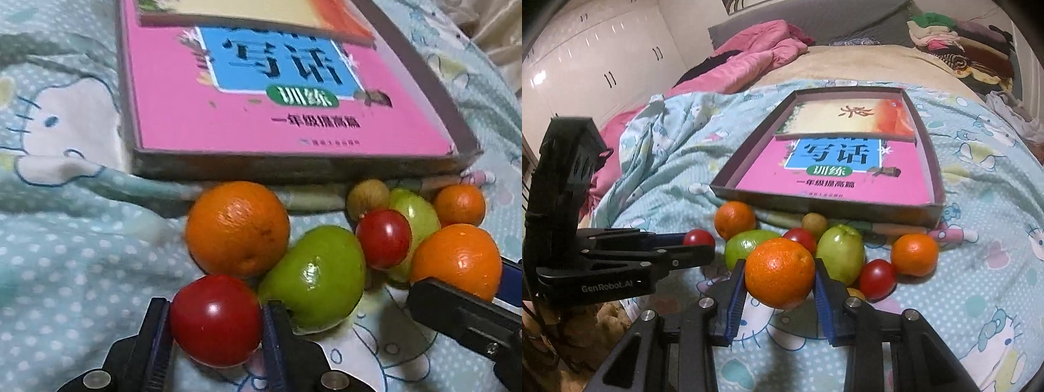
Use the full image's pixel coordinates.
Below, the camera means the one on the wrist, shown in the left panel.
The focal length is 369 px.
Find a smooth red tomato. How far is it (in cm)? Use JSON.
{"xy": [217, 320], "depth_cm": 10.8}
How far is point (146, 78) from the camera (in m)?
0.193
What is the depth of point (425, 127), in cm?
23.9
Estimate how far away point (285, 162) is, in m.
0.154
